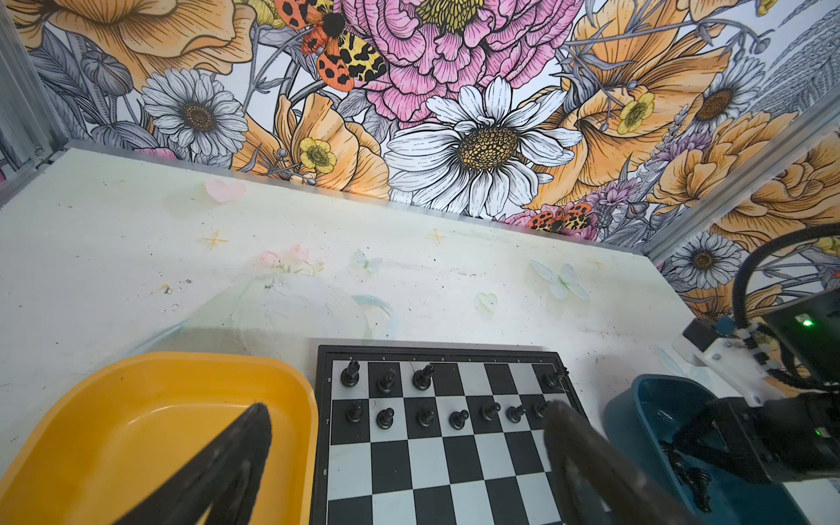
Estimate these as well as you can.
Query: Getting the board near <407, 474> to the yellow tray near <138, 418> means moving it which way on screen, right or left? Return JSON.
Result: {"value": "left"}
Query: In which horizontal direction must the dark blue tray near <631, 411> be translated to be centred in the frame? Return JSON.
Result: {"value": "left"}
